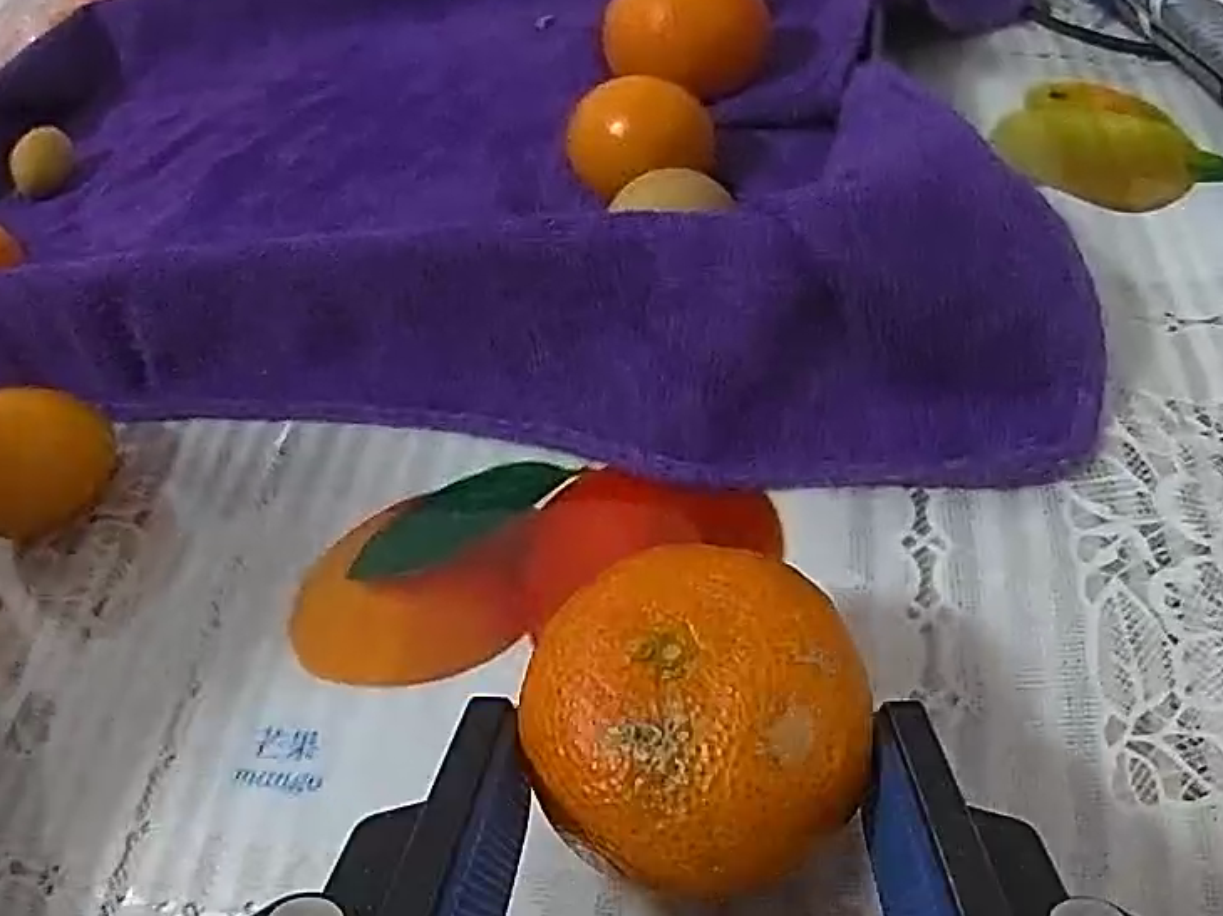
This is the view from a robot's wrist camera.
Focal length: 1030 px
**Is the width of the rough-skinned orange near (697,697) above 0.6in? Write 1 for yes and 0 for no.**
1

**Give the 3D distance separating the rough-skinned orange near (697,697) and the towel near (325,205). Give it in inches.**
7.9in.

**Distance of the rough-skinned orange near (697,697) from the lens? Give it in inches.**
4.1in.

